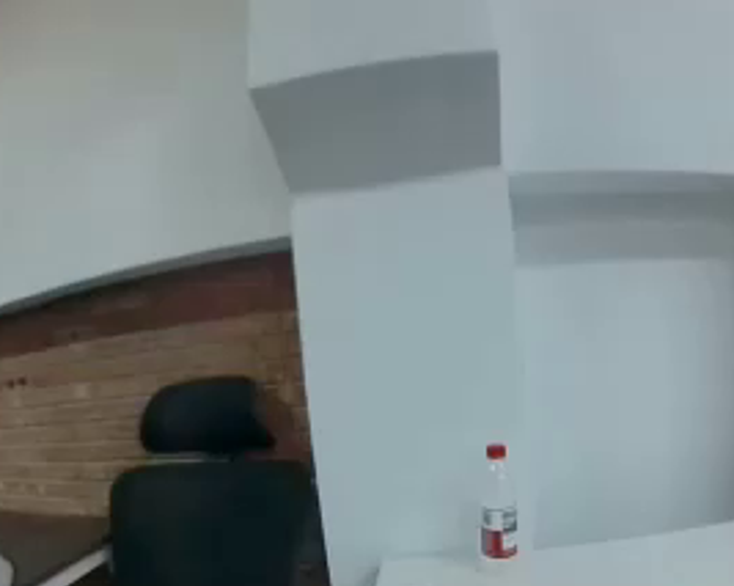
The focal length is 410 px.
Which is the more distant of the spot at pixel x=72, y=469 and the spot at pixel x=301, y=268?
The spot at pixel x=72, y=469.
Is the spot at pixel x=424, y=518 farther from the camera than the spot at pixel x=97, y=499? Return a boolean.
False
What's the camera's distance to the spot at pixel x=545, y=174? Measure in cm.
74.1 cm.
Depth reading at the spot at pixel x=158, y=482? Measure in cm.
80.9 cm.
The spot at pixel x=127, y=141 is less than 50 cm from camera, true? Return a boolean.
False
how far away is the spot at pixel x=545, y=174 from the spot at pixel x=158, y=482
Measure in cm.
101.8 cm.
